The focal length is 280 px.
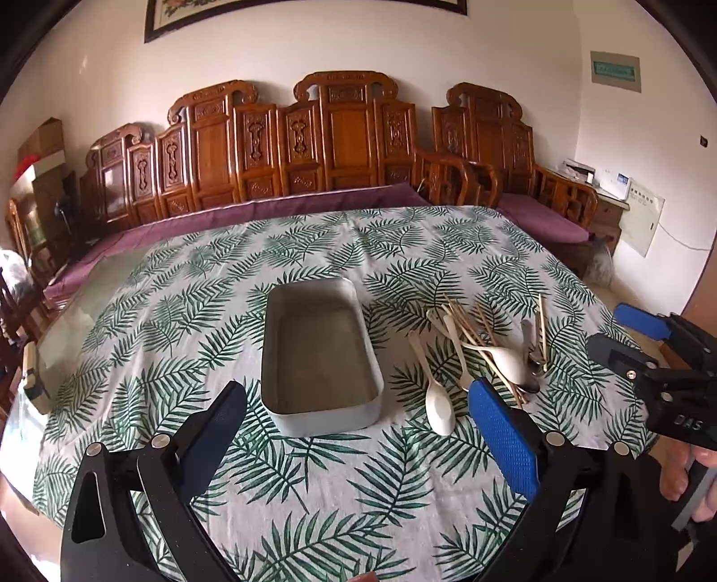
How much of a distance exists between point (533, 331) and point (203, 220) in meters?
1.281

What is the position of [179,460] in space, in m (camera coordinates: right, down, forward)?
(-0.054, 0.047, 0.060)

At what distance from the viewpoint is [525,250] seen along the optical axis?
58.9 centimetres

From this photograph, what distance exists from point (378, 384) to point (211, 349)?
0.814ft

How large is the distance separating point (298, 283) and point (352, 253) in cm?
19.8

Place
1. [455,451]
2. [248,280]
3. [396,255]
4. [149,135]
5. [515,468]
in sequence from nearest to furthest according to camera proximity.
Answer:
[515,468] < [455,451] < [248,280] < [396,255] < [149,135]

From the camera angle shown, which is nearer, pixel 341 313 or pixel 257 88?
pixel 341 313

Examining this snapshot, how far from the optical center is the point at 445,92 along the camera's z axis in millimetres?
1119

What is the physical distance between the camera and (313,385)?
31.8 cm

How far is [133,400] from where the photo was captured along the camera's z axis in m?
0.273

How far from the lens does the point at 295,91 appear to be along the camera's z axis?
1023mm

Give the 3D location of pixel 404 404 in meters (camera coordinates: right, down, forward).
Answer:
(0.052, 0.112, 0.295)

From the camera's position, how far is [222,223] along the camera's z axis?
1017mm

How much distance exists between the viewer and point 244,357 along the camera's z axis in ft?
1.144

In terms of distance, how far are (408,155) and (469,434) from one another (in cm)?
134.1

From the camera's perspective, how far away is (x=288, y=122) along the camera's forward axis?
1106mm

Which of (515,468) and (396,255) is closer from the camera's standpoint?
(515,468)

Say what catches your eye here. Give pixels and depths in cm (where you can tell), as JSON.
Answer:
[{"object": "empty grey rectangular tray", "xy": [269, 358]}, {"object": "leaf-print cloth", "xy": [314, 484], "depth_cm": 22.4}, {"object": "large white ladle spoon", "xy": [509, 358], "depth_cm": 30.5}]
